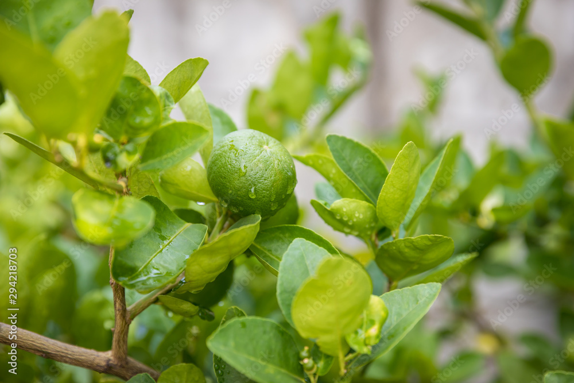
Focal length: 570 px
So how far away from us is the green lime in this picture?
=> 0.266 m
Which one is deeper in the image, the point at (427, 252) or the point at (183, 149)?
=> The point at (427, 252)
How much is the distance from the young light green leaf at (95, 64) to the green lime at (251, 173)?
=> 0.083 m
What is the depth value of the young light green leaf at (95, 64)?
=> 0.221 m
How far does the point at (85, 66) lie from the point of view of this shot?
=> 0.221 m
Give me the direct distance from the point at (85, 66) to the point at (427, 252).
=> 0.180 m
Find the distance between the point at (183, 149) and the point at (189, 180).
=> 0.039 m
